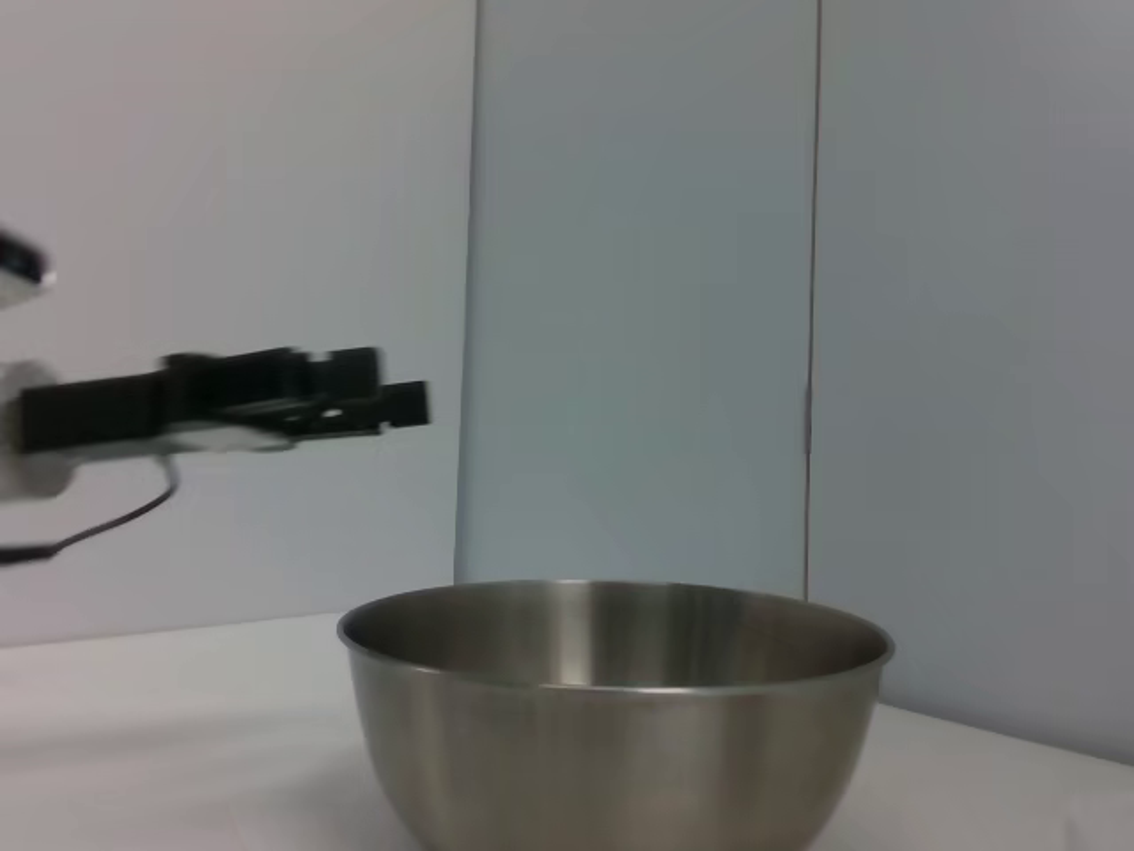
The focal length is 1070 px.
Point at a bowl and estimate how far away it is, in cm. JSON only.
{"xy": [544, 717], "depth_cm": 33.8}
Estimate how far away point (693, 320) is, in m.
0.81
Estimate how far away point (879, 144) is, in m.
0.69
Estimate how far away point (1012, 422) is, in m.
0.62
